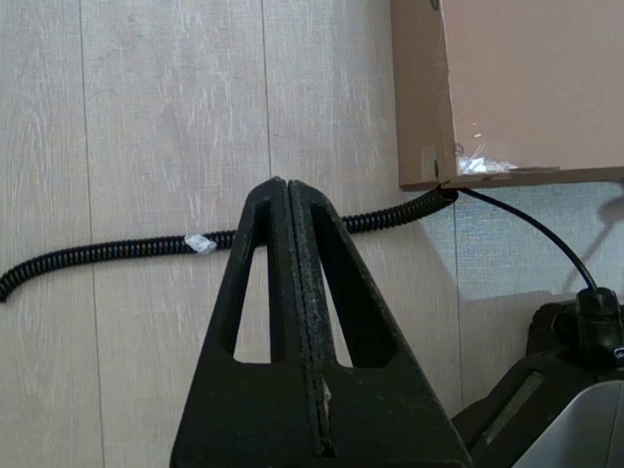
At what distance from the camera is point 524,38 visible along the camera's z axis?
1.672ft

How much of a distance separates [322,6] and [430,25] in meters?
0.158

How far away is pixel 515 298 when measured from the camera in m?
0.671

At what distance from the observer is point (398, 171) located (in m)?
0.649

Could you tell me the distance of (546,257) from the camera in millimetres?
675

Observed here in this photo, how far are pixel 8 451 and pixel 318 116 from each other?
522 millimetres

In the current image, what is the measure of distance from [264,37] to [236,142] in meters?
0.123

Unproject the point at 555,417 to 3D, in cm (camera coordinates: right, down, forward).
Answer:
(16.7, 12.8, 41.1)

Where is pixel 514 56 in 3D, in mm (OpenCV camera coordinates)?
(174, -156, 506)

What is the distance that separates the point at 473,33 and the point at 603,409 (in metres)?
0.317

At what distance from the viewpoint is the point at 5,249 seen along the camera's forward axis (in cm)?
58.6

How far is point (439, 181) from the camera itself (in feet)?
1.695

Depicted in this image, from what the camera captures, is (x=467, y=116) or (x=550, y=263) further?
(x=550, y=263)

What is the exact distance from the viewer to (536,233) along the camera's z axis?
26.51 inches

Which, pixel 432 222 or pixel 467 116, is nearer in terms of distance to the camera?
pixel 467 116

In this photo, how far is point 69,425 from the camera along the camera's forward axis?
60.1cm

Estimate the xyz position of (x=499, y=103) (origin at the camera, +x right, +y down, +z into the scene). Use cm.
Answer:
(15.9, -11.3, 49.8)

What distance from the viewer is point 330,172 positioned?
63.9cm

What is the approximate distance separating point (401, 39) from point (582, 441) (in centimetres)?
41.4

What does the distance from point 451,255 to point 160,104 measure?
0.375 m
